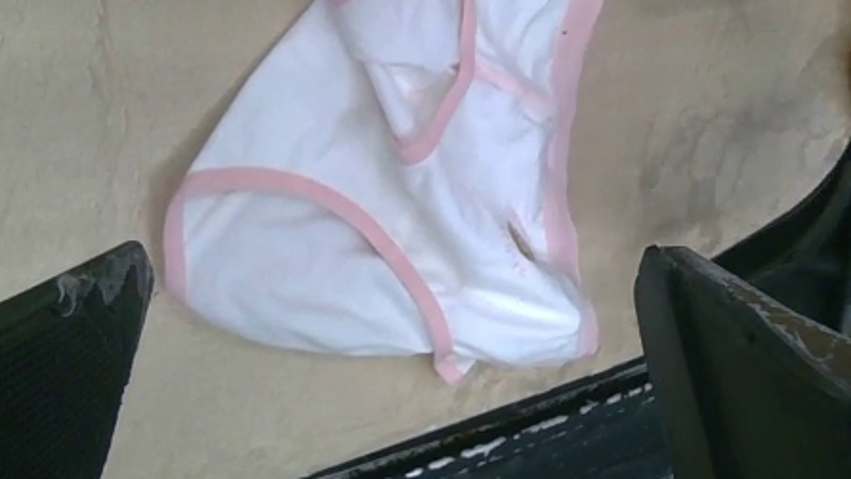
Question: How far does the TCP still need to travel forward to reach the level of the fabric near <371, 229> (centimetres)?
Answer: approx. 12.2 centimetres

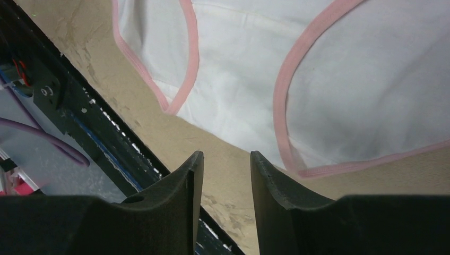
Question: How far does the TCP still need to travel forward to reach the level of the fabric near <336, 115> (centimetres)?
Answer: approx. 1.5 centimetres

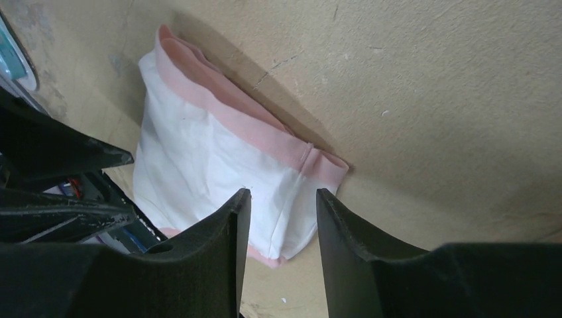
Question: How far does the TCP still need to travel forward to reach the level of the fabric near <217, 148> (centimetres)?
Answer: approx. 3.2 centimetres

